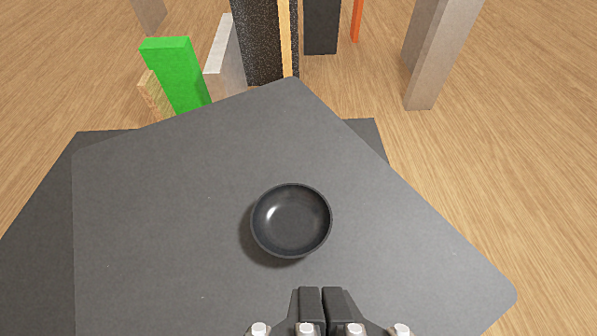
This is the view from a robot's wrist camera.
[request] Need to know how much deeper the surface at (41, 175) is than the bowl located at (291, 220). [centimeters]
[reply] roughly 121.2cm
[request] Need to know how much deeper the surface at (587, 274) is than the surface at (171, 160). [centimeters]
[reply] roughly 71.6cm
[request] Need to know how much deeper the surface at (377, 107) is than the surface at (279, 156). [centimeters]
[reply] roughly 145.3cm
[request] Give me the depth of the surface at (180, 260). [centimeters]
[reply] roughly 30.8cm
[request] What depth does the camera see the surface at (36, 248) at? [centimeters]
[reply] roughly 32.3cm
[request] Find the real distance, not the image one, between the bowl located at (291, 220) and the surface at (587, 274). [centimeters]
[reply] roughly 157.1cm
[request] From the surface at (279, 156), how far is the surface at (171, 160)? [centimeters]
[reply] roughly 17.5cm
